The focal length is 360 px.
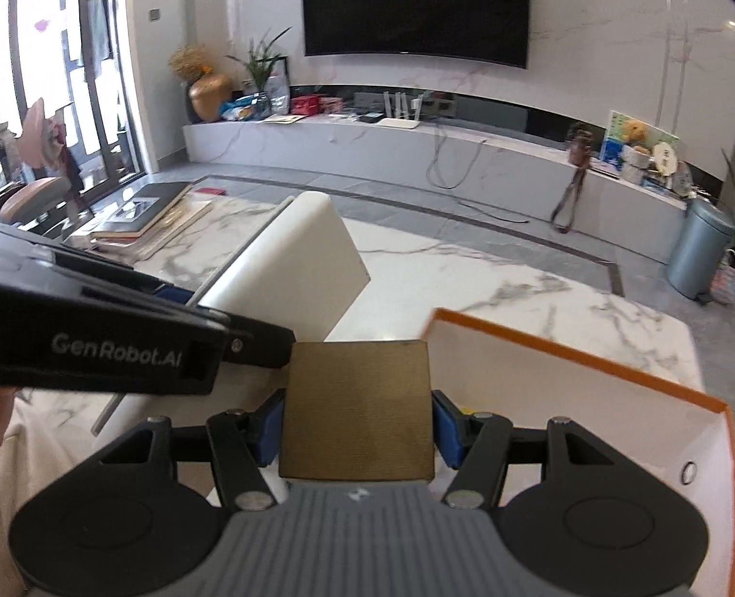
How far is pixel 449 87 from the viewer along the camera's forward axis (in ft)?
5.23

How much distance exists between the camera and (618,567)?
0.104ft

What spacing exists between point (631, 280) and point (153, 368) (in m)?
1.61

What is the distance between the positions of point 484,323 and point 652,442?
224 millimetres

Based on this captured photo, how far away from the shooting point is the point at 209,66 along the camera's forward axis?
2027 millimetres

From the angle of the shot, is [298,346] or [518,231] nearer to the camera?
[298,346]

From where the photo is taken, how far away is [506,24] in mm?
1186

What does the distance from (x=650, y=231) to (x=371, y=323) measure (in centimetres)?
159.4

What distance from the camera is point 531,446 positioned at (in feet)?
0.27

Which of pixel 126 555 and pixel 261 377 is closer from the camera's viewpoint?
pixel 126 555

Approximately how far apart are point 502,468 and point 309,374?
0.267ft

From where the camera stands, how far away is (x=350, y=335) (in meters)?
0.42

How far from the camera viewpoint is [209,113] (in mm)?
2088

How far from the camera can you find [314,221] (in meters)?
0.15

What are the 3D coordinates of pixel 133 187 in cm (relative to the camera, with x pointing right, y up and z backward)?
(-173.8, 85.2, -219.2)

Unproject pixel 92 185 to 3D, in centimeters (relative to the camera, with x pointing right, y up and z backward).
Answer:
(-207.5, 88.3, -204.6)

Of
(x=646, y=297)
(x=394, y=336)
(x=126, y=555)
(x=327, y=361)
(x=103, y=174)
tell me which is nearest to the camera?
(x=126, y=555)
